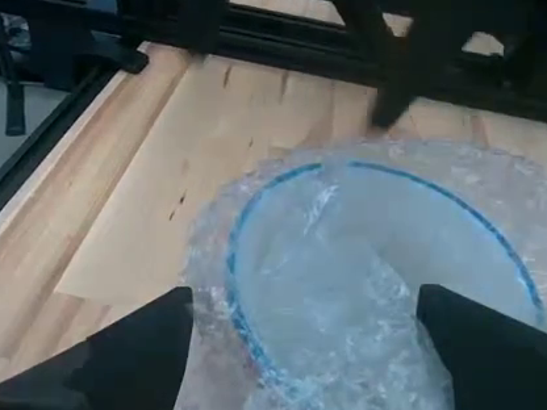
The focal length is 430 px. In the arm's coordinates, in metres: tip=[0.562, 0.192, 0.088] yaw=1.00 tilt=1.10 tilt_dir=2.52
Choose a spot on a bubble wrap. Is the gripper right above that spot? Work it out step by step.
Bubble wrap: pixel (318, 383)
Spot straight below the gripper: (304, 305)
Offset right in the image ≈ 0.003 m
Offset up in the image ≈ -0.021 m
Image right, in the arm's axes = (cos(yaw), sin(yaw)) = (cos(1.00), sin(1.00)) = (0.540, 0.841)
Image up, in the arm's axes = (-sin(yaw), cos(yaw)) = (-0.841, 0.540)
Move = offset right · image right + offset up · image up = 0.003 · (0.540, 0.841) + (-0.021) · (-0.841, 0.540) = (0.019, -0.009) m
Target = tip + move = (0.562, 0.192) + (0.019, -0.009) = (0.581, 0.183) m
Distance to move = √(0.019² + (-0.009)²) = 0.021 m
Lined up (within 0.02 m)? 0.021 ≥ 0.02, so no
